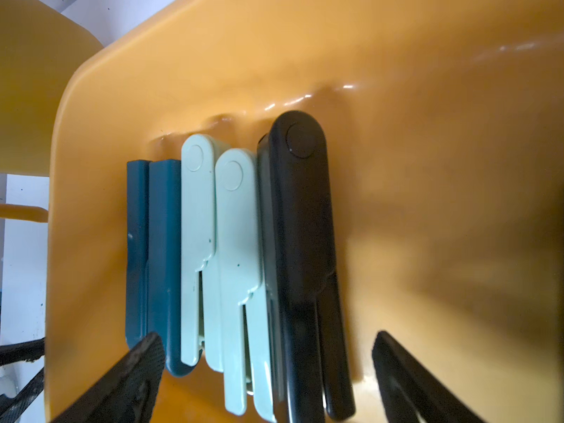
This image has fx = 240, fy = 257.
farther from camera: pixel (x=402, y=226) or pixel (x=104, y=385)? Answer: pixel (x=402, y=226)
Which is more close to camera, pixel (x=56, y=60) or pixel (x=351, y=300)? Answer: pixel (x=351, y=300)
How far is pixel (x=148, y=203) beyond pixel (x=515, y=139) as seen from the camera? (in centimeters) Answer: 6.4
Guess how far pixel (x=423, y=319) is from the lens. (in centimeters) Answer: 11.8
